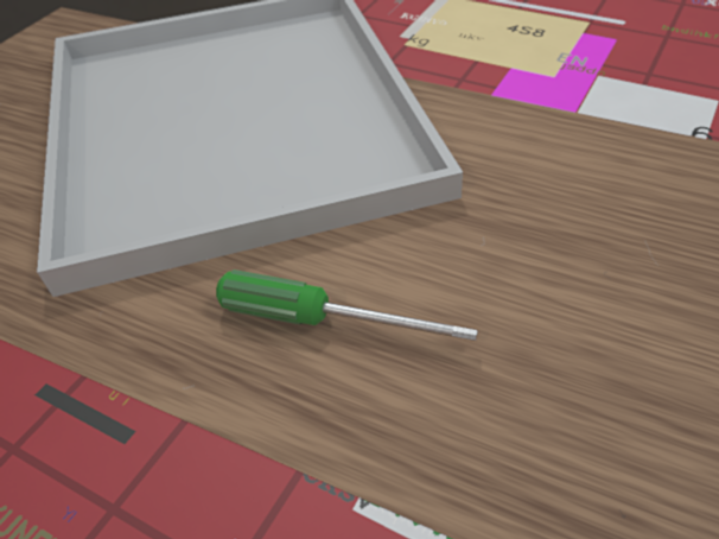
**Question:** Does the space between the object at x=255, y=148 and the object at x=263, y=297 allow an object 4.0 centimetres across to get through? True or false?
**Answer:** false

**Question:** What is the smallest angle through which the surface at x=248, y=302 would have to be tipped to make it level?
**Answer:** 53°

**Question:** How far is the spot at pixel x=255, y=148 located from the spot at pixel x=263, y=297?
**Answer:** 12.9 centimetres

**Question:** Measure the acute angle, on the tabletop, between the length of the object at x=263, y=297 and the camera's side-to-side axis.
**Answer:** 17°

